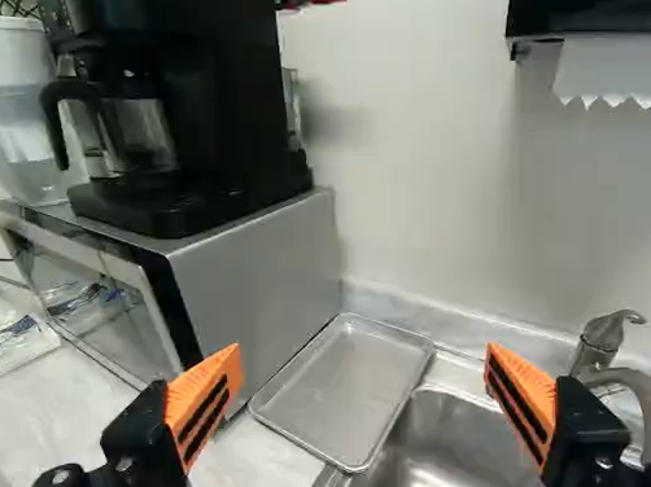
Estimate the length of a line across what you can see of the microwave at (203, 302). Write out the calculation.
Actual size ≈ 61.5 cm
Endpoints: (43, 309), (340, 297)
Size in the image = sqrt((340 - 43)^2 + (309 - 297)^2) = 297 px
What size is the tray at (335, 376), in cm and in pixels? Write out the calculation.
Actual size ≈ 22.7 cm
Endpoints: (297, 354), (398, 412)
Size in the image = sqrt((398 - 297)^2 + (412 - 354)^2) = 116 px
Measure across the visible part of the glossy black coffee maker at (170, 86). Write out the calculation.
Actual size ≈ 30.7 cm
Endpoints: (45, 111), (279, 65)
Size in the image = sqrt((279 - 45)^2 + (111 - 65)^2) = 238 px
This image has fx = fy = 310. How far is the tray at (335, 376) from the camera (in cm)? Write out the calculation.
Distance = focal length * actual size / size in the image = 310 * 22.7 / 116 = 60.7 cm
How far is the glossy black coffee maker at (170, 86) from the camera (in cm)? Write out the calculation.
Distance = focal length * actual size / size in the image = 310 * 30.7 / 238 = 40.0 cm
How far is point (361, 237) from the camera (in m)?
0.697
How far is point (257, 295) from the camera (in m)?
0.481
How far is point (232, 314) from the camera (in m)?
0.445
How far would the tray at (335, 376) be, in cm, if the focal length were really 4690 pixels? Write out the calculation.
Distance = focal length * actual size / size in the image = 4690 * 22.7 / 116 = 917.8 cm
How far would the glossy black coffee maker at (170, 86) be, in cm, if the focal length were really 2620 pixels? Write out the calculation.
Distance = focal length * actual size / size in the image = 2620 * 30.7 / 238 = 338.0 cm
